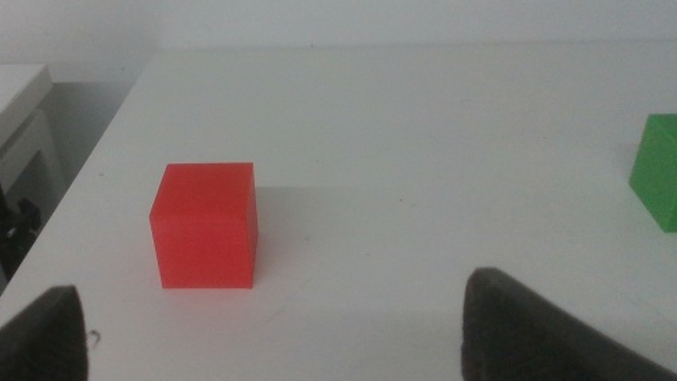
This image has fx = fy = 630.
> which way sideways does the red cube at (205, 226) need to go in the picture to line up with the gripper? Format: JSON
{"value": "right"}
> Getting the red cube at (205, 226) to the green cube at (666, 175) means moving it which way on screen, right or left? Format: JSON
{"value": "right"}
